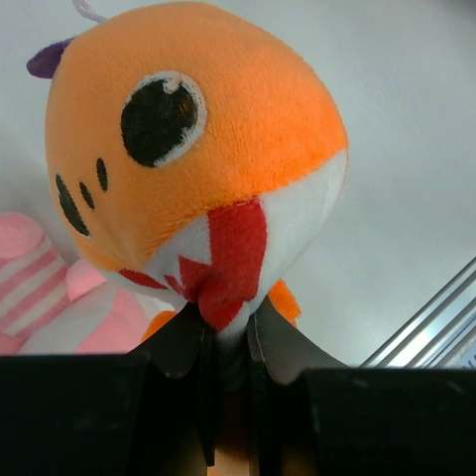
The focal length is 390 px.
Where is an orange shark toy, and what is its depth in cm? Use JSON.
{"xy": [196, 139], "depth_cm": 8.5}
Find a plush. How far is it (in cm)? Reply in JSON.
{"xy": [42, 304], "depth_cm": 31.2}
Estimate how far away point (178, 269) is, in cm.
9.4
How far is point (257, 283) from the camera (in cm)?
9.3
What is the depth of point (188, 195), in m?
0.086
